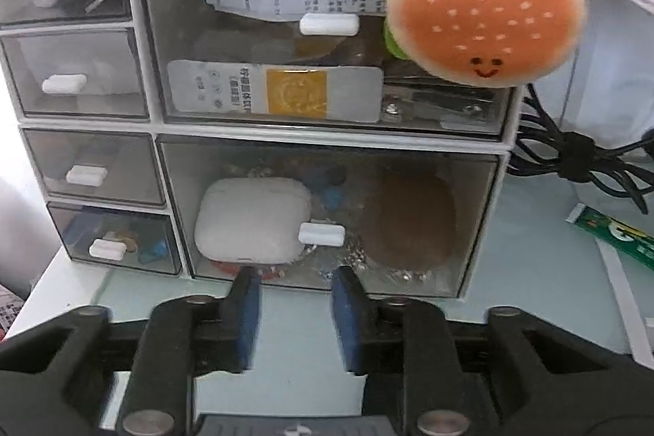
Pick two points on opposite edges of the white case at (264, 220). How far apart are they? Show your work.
Actual span ≈ 5.0 cm
Opposite edges: (197, 216), (302, 223)
Apparent span = sqrt((302 - 197)^2 + (223 - 216)^2) = 105 px
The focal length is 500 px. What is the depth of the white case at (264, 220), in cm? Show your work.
Distance = focal length * actual span / apparent span = 500 * 5.0 / 105 = 23.8 cm
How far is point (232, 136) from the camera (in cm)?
20.0
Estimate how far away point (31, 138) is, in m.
0.22
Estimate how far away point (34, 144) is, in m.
0.22
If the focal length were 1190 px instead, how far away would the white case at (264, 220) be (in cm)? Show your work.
Distance = focal length * actual span / apparent span = 1190 * 5.0 / 105 = 56.7 cm
